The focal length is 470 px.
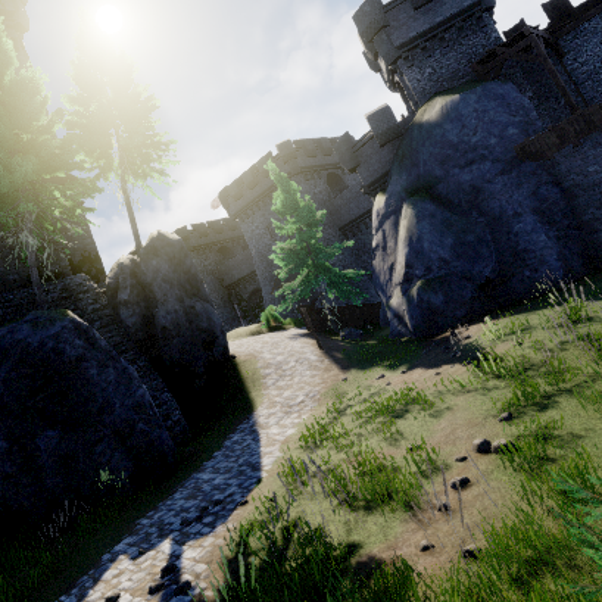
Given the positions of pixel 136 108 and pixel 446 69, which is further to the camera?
pixel 446 69

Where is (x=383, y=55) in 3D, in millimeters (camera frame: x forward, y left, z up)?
(26031, -4624, 14019)

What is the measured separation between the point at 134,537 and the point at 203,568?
348 centimetres

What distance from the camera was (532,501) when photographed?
6.66m

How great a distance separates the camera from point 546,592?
190 inches

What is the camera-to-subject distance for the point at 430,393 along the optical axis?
1297cm

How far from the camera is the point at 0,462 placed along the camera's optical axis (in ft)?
45.0

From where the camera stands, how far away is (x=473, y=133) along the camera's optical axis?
21996mm

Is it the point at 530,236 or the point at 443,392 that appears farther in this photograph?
the point at 530,236

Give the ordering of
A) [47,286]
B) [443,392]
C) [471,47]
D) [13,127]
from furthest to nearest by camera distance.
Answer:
[471,47] → [47,286] → [13,127] → [443,392]

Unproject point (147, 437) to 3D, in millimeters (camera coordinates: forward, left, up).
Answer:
(15292, 4989, -4321)

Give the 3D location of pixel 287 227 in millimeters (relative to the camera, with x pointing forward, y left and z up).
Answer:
(28066, 889, 4530)

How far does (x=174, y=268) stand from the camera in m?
20.5

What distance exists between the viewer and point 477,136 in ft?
71.8

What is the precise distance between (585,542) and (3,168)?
17.2 meters

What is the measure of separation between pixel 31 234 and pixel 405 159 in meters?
18.5

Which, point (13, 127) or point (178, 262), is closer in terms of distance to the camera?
point (13, 127)

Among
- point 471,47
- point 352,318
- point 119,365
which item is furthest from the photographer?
point 352,318

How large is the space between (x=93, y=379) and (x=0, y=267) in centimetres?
772

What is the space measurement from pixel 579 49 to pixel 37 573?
99.6 feet

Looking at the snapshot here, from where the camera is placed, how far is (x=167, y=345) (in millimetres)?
19964

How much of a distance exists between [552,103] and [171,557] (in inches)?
1074

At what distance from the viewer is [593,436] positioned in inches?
303
